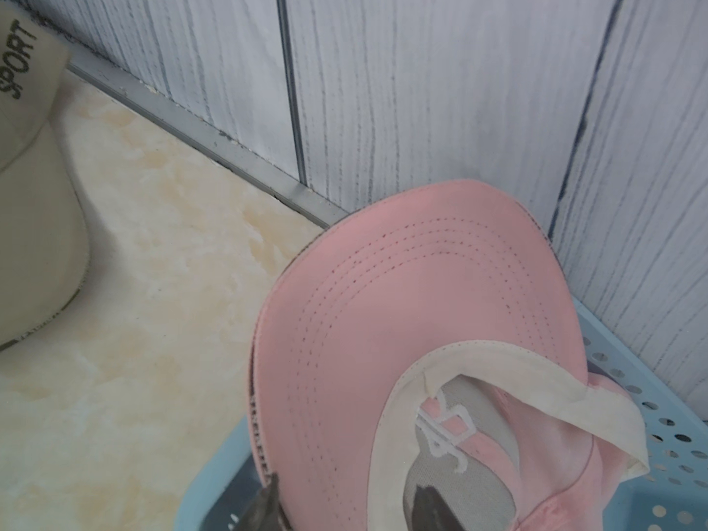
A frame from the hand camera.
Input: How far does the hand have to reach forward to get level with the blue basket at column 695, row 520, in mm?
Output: The blue basket at column 695, row 520: 79 mm.
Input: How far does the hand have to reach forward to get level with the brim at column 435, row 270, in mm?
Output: The brim at column 435, row 270: 77 mm.
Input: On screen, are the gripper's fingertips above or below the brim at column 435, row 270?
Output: In the image, the gripper's fingertips are below the brim at column 435, row 270.
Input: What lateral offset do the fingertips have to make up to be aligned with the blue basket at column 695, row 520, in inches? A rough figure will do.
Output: For the blue basket at column 695, row 520: 9 in to the right.
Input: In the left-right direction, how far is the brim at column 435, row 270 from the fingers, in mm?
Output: Probably 38 mm to the right.
